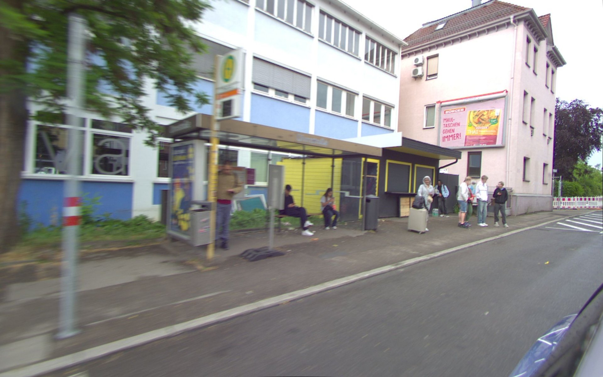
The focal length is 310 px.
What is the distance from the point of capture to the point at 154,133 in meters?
7.37

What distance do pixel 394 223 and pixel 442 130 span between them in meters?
11.9

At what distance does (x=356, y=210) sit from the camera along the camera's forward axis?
11.3 meters

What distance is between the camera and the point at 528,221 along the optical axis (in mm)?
13660

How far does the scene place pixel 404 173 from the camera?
13.3 meters

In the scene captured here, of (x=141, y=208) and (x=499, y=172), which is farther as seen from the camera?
(x=499, y=172)

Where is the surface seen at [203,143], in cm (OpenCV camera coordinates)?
(-179, -76, 595)

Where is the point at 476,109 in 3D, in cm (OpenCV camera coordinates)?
(1062, -429, 1852)

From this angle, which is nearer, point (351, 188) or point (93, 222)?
point (93, 222)

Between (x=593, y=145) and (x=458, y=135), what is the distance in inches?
838

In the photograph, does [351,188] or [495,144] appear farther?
[495,144]

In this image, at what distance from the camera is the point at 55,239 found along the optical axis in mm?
5957

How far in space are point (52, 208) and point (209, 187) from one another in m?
4.59

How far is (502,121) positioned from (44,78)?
20.1m

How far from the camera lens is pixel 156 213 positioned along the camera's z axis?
951cm

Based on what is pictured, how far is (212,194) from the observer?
654 cm

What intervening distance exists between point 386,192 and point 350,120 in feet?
19.4

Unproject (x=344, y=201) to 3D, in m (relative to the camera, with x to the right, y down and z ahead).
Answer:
(1.64, 0.56, 10.79)

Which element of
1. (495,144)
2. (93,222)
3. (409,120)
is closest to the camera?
(93,222)

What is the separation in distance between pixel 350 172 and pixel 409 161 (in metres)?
3.82

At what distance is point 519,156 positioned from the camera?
16924mm

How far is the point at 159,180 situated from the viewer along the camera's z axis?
10.5 m

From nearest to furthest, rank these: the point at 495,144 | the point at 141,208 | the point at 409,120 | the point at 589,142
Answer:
the point at 141,208
the point at 495,144
the point at 409,120
the point at 589,142
